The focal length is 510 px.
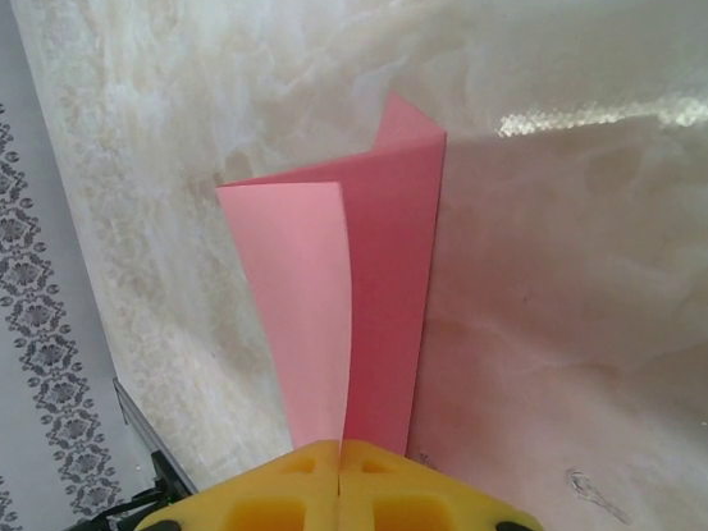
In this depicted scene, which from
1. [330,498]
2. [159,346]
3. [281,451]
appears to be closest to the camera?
[330,498]

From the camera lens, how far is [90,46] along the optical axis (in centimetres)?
32.8

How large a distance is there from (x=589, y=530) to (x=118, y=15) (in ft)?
1.002

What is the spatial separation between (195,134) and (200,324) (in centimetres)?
11.9

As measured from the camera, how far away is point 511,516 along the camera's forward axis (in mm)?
64

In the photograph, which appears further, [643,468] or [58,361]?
[58,361]

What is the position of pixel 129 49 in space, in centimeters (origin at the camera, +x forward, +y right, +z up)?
(26.6, -12.0, 11.6)

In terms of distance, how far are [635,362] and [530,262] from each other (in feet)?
0.086

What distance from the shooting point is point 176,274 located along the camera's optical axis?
31.0cm

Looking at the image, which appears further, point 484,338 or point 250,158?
point 250,158

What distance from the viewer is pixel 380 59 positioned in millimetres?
122

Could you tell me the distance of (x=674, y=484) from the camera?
0.091 m

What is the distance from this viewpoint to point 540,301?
0.104 metres

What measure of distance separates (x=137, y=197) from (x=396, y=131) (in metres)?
0.262

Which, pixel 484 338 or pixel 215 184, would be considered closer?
pixel 484 338

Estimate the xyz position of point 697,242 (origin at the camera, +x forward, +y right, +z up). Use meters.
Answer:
(0.079, 0.053, 0.004)

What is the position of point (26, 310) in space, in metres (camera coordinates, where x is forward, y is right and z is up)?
(0.636, -0.427, -0.058)

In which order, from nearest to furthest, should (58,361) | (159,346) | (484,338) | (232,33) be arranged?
(484,338) → (232,33) → (159,346) → (58,361)

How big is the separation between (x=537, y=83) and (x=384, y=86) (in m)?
0.041

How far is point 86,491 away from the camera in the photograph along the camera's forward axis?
2.335ft

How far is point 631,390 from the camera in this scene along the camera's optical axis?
93 mm

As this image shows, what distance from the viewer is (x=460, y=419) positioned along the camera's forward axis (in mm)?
133

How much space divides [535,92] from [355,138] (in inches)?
2.16
